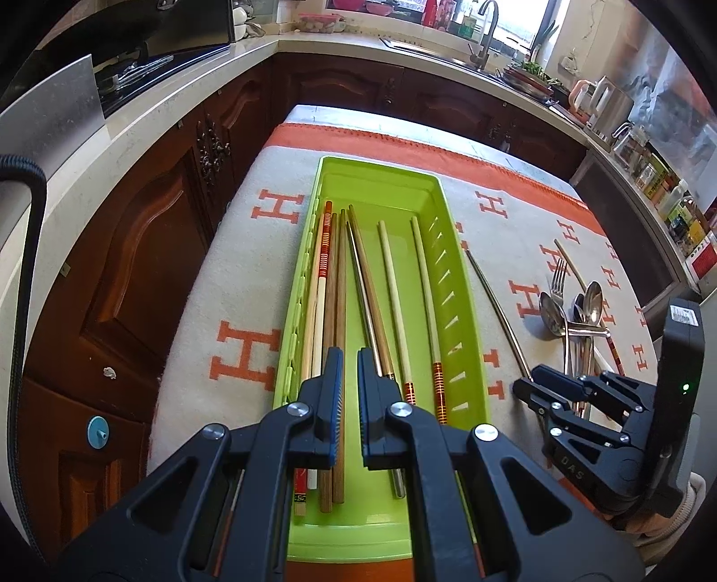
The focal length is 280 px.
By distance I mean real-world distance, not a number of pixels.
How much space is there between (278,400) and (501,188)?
0.416m

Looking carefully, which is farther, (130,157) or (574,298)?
(574,298)

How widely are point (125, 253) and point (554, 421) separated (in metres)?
0.413

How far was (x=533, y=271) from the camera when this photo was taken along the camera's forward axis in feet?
0.899

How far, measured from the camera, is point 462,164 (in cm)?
38.3

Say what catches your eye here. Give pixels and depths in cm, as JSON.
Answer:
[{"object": "chopsticks", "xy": [331, 286], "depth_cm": 21.0}]

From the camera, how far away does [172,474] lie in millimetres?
45

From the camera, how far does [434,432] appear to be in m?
0.067

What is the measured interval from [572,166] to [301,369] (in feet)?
3.852

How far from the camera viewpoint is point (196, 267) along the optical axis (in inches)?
16.63

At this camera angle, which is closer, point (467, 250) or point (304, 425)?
point (304, 425)

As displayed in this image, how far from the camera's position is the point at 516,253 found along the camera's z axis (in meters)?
0.284

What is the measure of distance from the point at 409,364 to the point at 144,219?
1.065ft

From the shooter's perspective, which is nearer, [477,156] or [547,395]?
[547,395]

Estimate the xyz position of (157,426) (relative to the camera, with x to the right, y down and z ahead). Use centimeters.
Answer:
(-13.0, 9.8, 13.1)

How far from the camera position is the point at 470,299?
0.173 meters

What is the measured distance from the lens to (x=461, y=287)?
18.6 centimetres

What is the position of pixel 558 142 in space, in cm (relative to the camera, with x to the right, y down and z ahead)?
(74.4, -50.0, 68.5)
